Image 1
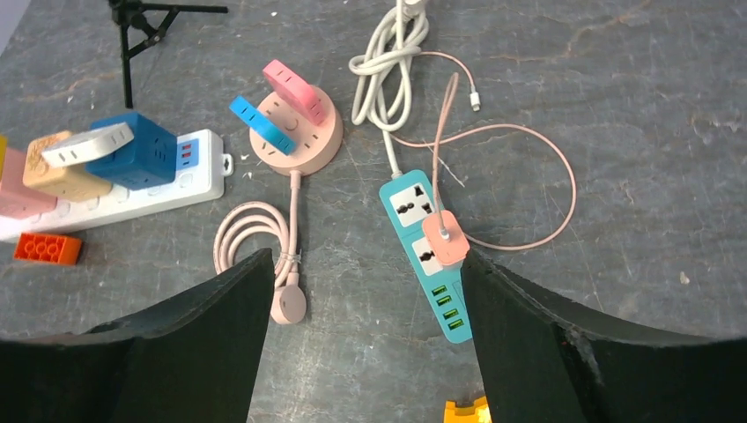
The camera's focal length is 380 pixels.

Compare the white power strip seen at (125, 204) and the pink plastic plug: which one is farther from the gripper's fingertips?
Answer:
white power strip
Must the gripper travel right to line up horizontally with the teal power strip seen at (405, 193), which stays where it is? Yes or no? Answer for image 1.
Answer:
Yes
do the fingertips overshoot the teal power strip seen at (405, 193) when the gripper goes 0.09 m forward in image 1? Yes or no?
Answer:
No
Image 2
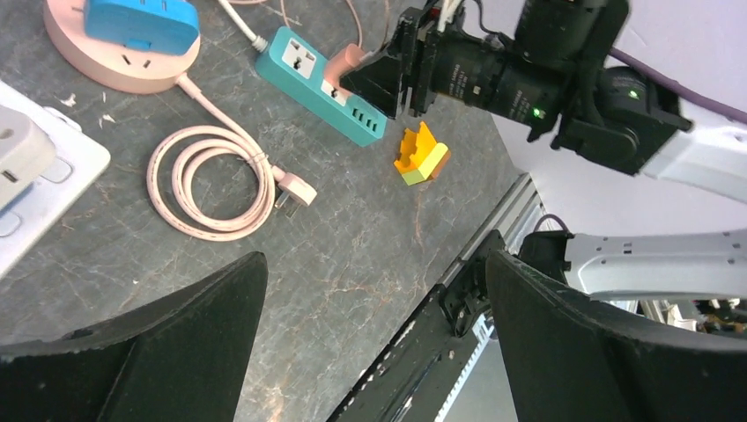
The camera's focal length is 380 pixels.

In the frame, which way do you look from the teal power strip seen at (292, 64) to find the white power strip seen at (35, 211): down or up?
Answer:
down
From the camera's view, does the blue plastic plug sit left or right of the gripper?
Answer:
left
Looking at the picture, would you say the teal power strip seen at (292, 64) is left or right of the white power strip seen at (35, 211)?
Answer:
right
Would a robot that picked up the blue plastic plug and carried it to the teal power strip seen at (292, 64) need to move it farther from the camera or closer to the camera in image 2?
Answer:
farther
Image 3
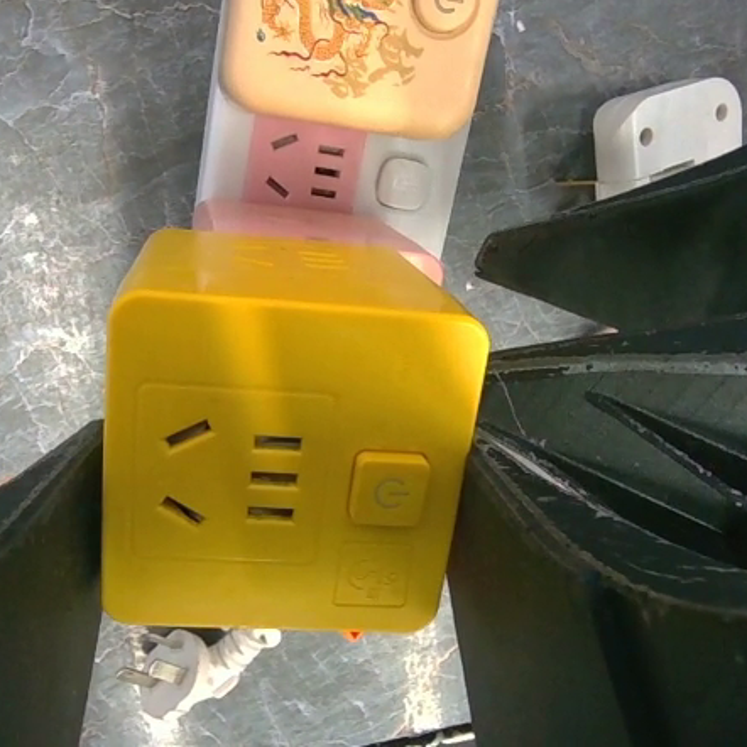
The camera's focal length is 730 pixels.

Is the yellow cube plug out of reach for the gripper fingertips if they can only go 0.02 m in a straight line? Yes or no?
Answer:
Yes
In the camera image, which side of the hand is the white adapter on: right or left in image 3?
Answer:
right
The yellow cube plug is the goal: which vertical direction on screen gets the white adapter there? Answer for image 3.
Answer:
down
